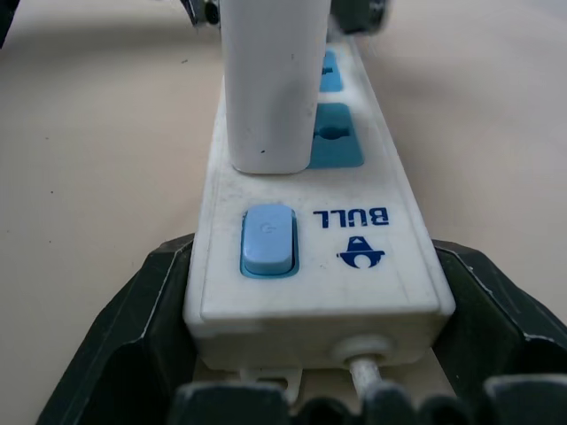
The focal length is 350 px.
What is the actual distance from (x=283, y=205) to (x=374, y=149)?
3.6 cm

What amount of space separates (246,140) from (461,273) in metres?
0.056

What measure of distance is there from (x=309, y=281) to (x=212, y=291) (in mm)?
20

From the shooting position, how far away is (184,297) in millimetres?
72

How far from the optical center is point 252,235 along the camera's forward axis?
7.5 centimetres

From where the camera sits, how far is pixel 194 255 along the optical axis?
0.250 feet

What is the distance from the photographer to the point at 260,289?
70mm

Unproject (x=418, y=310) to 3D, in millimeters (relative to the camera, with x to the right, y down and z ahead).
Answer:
(27, 19, 68)

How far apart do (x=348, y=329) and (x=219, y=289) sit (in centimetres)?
2.7

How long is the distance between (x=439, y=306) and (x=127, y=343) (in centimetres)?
5.7

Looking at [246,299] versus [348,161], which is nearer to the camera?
[246,299]

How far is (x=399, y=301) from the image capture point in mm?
68

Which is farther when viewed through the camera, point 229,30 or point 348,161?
point 348,161

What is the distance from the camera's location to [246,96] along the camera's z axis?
7.6cm

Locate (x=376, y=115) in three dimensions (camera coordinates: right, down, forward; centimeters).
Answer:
(3.1, -3.1, 11.3)

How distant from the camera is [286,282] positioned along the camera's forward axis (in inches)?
2.80

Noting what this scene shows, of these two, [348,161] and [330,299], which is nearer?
[330,299]

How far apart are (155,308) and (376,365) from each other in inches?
1.89

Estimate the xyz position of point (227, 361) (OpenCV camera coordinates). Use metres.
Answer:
(-0.012, 0.033, 0.078)

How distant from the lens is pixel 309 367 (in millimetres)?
82

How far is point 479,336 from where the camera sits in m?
0.065
